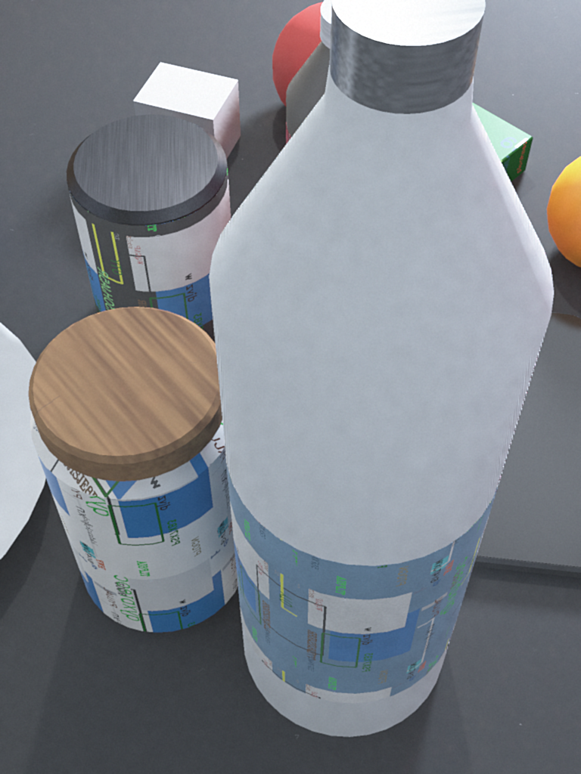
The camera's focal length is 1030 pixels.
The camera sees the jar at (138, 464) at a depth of 344 mm.
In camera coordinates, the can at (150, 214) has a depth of 453 mm.
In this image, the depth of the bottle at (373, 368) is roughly 234 mm.
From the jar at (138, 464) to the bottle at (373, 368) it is 133 mm.
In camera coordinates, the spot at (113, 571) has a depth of 404 mm.
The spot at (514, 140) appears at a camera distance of 606 mm.
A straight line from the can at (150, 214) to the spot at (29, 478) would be 134 mm long.
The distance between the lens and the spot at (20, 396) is 507 mm.
